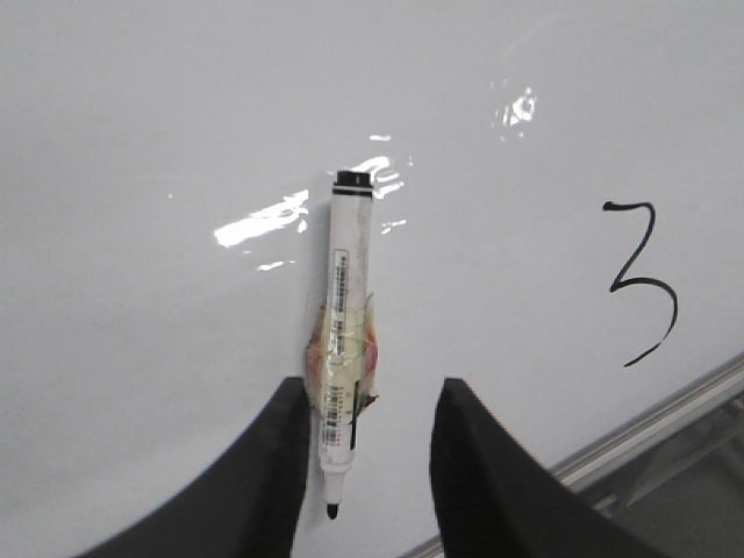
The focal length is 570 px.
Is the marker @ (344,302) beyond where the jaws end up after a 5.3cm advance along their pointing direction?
yep
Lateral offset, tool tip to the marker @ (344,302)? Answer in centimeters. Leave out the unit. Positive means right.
-0.9
